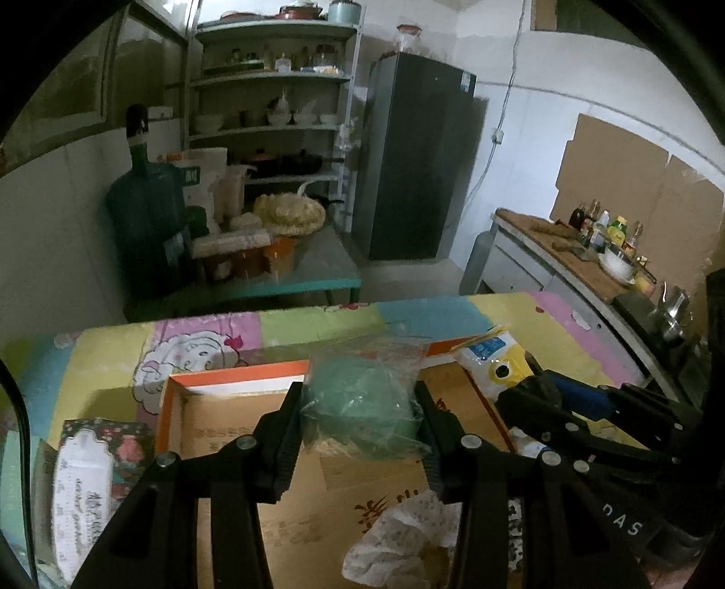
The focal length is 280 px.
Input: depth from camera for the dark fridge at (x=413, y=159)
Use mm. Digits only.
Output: 1531
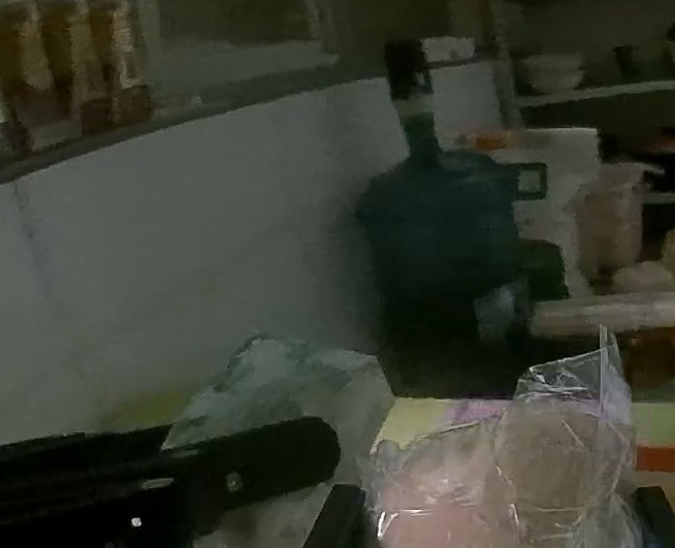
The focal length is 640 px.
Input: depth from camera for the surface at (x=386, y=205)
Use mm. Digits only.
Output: 1050
